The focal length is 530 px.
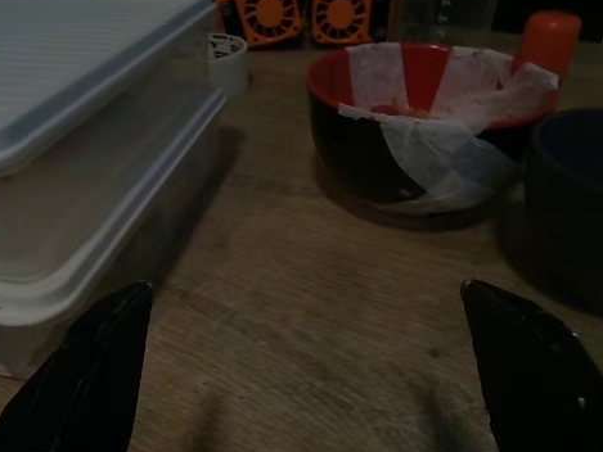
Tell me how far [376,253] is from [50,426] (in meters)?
0.213

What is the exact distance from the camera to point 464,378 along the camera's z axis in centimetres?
19.9

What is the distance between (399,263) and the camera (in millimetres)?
258

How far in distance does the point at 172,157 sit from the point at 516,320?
0.199 meters

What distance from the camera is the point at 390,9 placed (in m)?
0.478

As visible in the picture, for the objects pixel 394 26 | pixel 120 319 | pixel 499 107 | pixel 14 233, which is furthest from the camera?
pixel 394 26

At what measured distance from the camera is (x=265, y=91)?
18.71 inches

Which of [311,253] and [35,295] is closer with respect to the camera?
[35,295]

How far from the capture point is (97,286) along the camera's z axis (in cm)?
19.4

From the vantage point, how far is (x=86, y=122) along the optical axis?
188 millimetres

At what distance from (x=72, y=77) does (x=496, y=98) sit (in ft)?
0.747

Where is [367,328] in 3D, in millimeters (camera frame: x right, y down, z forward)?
(28, 43, 222)

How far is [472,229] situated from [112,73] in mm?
193

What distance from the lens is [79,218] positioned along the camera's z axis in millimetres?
186

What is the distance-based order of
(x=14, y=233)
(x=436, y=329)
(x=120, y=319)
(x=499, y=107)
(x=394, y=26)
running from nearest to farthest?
(x=120, y=319) < (x=14, y=233) < (x=436, y=329) < (x=499, y=107) < (x=394, y=26)

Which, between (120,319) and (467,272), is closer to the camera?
(120,319)

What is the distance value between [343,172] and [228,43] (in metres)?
0.255

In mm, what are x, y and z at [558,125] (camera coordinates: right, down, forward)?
(114, -45, 238)

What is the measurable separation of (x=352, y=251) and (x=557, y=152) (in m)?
0.104

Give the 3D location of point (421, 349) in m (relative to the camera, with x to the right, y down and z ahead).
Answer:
(0.048, 0.050, 0.211)

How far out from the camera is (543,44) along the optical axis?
289mm

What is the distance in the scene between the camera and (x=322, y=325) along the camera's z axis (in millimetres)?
223
